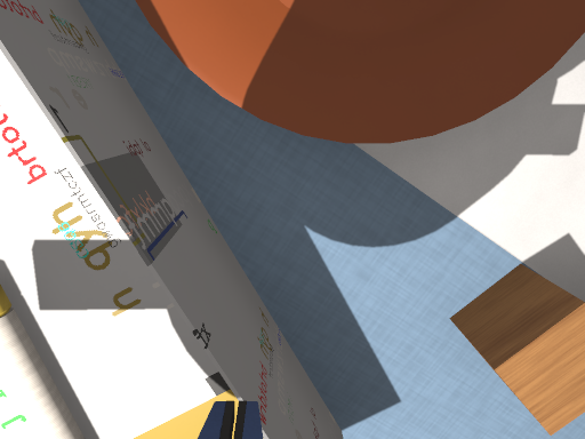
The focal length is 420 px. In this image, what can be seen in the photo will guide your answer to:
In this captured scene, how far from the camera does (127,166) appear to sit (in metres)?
0.123

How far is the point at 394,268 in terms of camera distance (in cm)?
19.5

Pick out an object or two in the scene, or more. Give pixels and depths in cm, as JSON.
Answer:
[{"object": "box", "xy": [122, 255], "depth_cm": 10.4}, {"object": "cube", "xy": [531, 343], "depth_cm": 16.0}]

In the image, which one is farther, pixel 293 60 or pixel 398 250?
pixel 398 250

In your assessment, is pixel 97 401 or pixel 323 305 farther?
pixel 323 305

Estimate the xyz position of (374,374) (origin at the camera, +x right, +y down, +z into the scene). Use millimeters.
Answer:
(41, 77, 208)

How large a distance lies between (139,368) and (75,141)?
0.061m

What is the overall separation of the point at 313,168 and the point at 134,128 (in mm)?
74

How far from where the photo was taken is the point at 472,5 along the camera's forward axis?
6.40 inches

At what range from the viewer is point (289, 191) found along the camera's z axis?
18.3 centimetres

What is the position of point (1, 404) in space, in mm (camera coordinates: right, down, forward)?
(-78, 50, 112)

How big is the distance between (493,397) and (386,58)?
17.5 cm

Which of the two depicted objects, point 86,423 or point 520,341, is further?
point 520,341

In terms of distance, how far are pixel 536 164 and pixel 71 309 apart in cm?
19.0

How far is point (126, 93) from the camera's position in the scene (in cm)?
15.8

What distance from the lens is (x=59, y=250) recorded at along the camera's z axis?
4.05 inches

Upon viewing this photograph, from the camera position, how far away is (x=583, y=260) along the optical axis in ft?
0.654

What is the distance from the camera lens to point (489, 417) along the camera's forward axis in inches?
8.59
